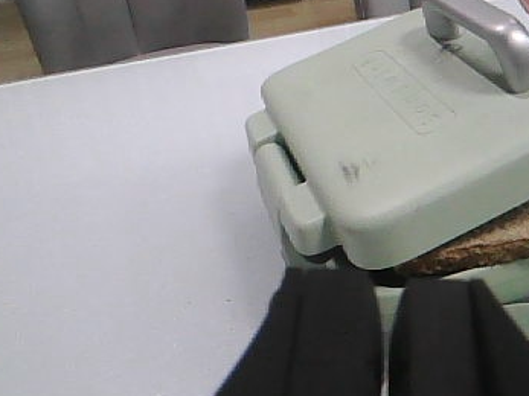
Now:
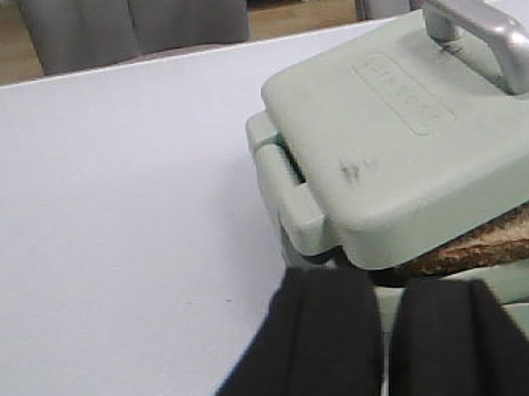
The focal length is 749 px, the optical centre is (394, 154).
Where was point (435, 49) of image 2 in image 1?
[435, 48]
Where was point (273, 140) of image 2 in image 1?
[273, 139]
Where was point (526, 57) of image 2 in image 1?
[527, 56]
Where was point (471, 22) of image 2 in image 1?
[472, 20]
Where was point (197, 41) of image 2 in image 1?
[196, 40]
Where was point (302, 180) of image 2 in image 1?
[302, 179]
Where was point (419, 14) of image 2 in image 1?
[420, 13]
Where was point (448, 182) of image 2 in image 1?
[449, 181]
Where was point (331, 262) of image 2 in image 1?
[331, 262]
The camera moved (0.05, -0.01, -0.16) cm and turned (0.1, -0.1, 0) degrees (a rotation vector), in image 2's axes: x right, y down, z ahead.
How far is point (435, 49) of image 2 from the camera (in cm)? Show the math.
Match in image 1: (435, 48)
Lens distortion: small
Corrected for the turn = (435, 48) rotated by (-0.1, 0.1, 0) degrees = (436, 49)
Disparity in x = 436 - 435 = 1 px, too small to triangulate
Depth: about 53.5 cm
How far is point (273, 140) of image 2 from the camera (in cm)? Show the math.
Match in image 1: (273, 139)
Lens distortion: small
Corrected for the turn = (273, 139) rotated by (-0.1, 0.1, 0) degrees = (274, 140)
Disparity in x = 274 - 273 = 1 px, too small to triangulate
Depth: about 52.7 cm
